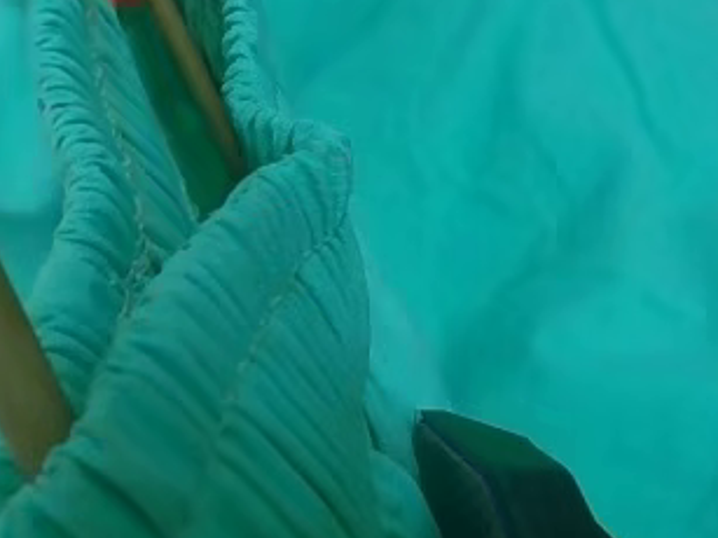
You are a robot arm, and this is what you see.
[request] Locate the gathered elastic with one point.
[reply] (209, 504)
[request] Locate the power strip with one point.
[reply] I can't spot any power strip.
